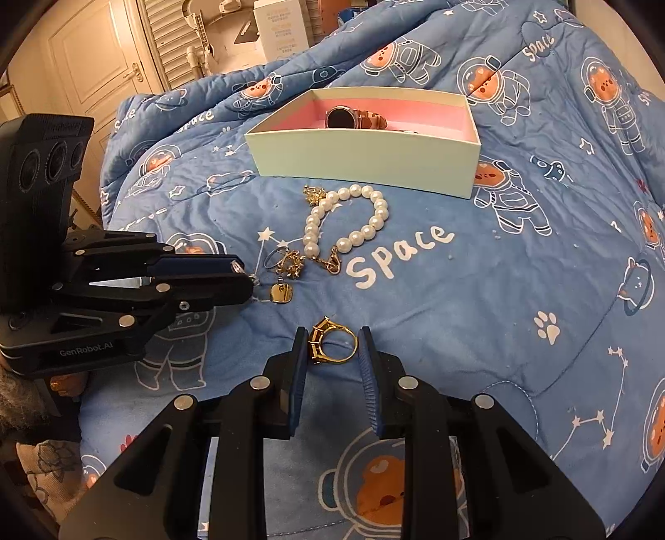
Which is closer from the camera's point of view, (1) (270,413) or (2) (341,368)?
(1) (270,413)

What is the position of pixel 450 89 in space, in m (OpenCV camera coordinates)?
(0.154, -0.233, 0.245)

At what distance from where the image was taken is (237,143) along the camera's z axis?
0.286 metres

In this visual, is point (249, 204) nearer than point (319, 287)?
No

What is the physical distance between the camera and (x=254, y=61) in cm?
91.1

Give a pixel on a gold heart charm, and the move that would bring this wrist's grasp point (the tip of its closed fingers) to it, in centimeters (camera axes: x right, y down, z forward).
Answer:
(282, 294), offset (-3.0, -2.1, 1.5)

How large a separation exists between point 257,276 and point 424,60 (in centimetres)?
33.1

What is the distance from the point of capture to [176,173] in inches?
10.31

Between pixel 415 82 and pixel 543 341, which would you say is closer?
pixel 543 341

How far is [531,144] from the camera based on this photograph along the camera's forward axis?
21.1cm

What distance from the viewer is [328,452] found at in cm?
9.1

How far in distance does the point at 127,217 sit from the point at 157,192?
4.8 centimetres

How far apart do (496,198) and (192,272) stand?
22.5cm

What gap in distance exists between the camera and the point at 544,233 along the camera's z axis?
0.141 meters

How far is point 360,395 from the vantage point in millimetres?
105

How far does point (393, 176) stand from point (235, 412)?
18.5 centimetres

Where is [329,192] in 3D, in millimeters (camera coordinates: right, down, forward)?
(-2, -58, 189)

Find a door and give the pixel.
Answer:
(96,62)

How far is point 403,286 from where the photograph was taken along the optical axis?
0.138m

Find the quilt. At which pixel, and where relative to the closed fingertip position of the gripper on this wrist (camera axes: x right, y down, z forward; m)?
(498, 290), offset (0.096, -0.023, -0.004)

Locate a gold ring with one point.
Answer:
(332,344)
